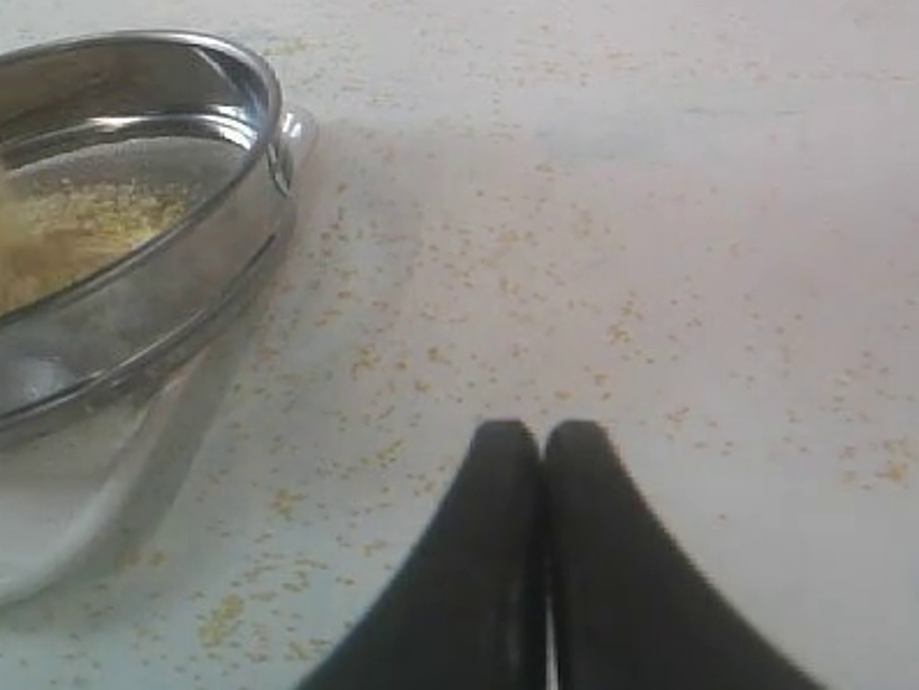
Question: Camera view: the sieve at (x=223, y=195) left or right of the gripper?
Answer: Left.

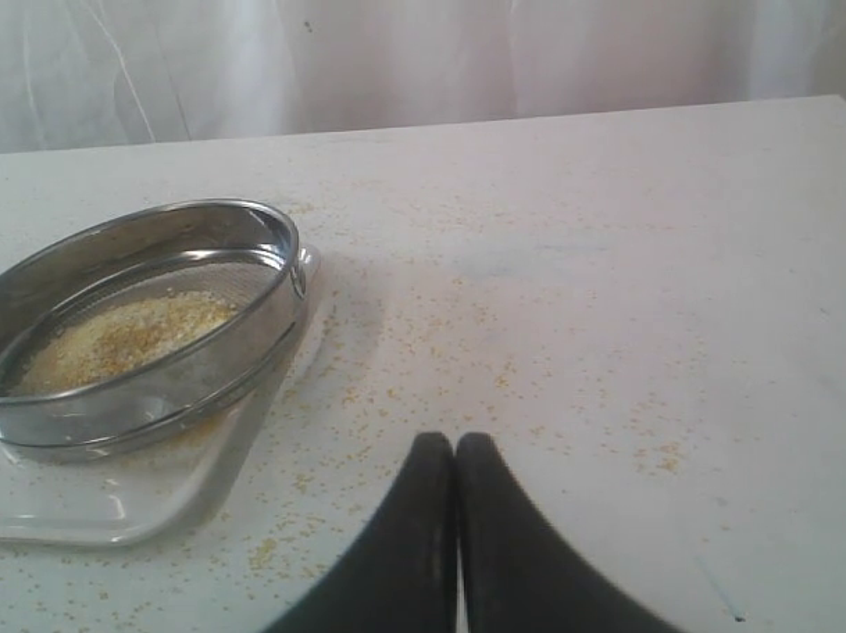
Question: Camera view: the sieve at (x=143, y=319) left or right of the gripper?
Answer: Left.

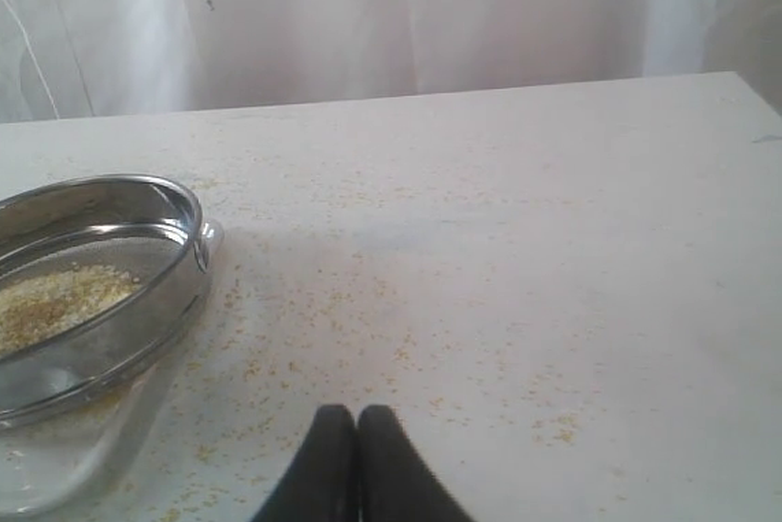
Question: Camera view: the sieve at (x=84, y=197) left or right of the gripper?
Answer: Left.

